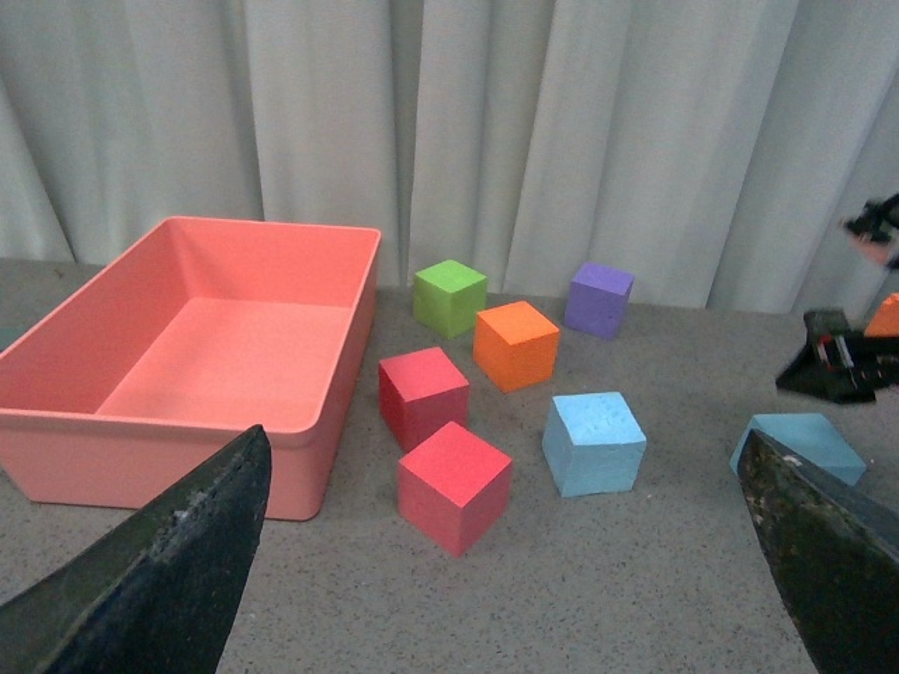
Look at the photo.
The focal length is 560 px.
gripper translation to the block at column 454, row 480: left 6 mm / down 207 mm / forward 208 mm
